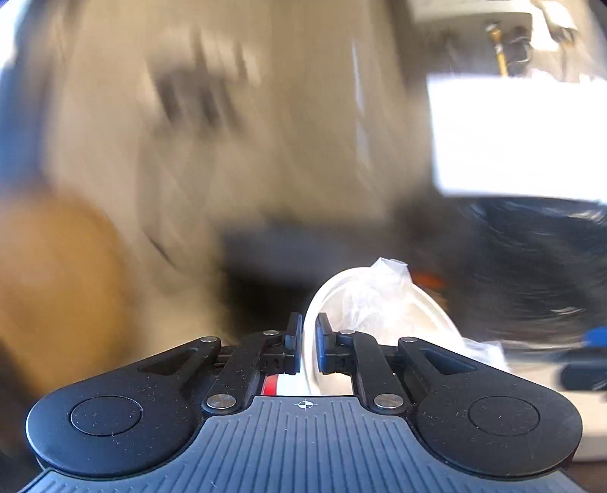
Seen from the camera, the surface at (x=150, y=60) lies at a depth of 41 cm.
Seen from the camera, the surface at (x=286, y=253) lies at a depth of 35 cm.
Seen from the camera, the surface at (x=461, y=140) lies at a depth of 32 cm.
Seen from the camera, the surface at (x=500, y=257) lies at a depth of 34 cm.
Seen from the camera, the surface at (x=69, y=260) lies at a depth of 29 cm.
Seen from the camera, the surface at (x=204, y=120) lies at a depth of 55 cm.
